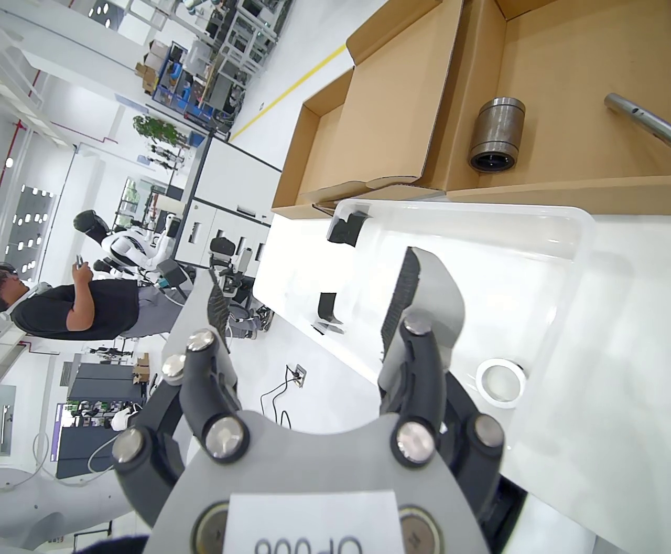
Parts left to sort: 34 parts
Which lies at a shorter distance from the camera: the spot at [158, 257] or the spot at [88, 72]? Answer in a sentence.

For the spot at [158, 257] versus the spot at [88, 72], closer to the camera is the spot at [158, 257].

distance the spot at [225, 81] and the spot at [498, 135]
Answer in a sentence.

The spot at [225, 81] and the spot at [498, 135] are 19.4ft apart.

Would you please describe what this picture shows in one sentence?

A two-fingered gripper is held over a white work surface with a clear plastic tray and cardboard boxes holding metal parts, while a person in a black top stands in the bright workshop behind.

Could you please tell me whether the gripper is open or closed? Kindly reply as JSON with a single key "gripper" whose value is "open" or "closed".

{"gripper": "open"}

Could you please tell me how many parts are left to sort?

34 parts

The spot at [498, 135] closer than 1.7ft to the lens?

Yes

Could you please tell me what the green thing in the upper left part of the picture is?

A leafy plant

